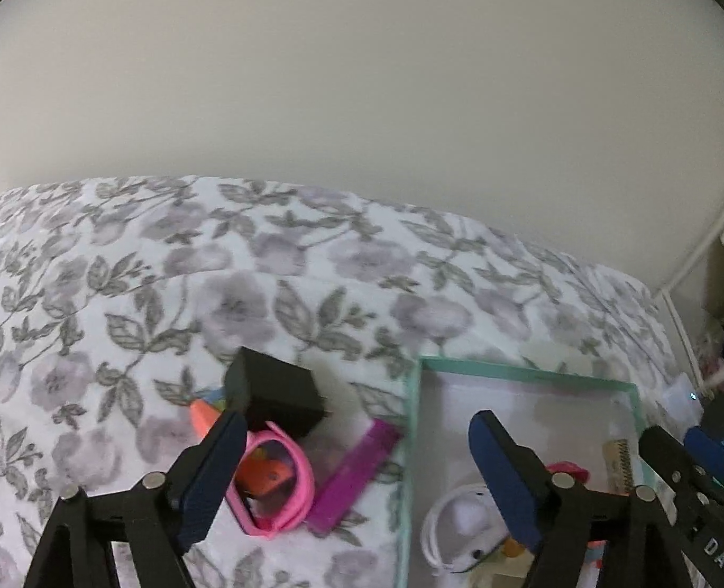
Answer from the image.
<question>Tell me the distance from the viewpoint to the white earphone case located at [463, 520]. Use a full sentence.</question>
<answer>The distance from the camera to the white earphone case located at [463, 520] is 0.162 m.</answer>
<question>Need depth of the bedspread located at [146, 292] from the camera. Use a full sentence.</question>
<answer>The bedspread located at [146, 292] lies at roughly 0.229 m from the camera.</answer>
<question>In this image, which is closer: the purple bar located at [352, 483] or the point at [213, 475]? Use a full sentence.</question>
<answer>Comparing the purple bar located at [352, 483] with the point at [213, 475], the nearer to the camera is the point at [213, 475].</answer>
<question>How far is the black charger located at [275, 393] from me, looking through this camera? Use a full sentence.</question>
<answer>The photo places the black charger located at [275, 393] at a depth of 0.160 m.</answer>
